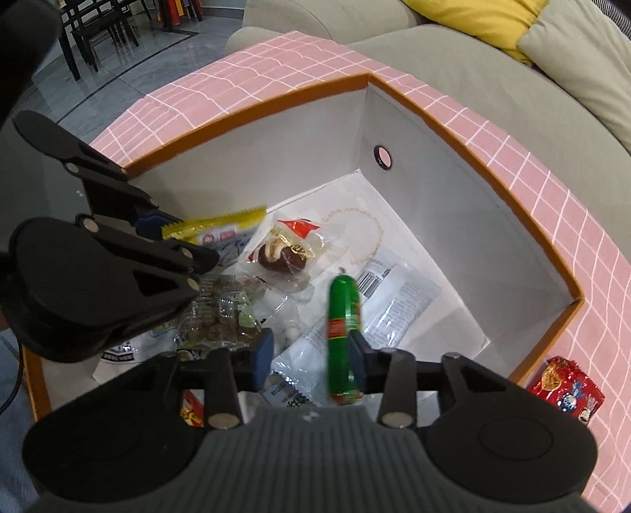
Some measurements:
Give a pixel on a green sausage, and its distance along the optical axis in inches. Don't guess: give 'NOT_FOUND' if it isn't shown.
(344, 315), 7 inches

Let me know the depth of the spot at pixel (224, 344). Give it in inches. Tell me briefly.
About 7 inches from the camera.

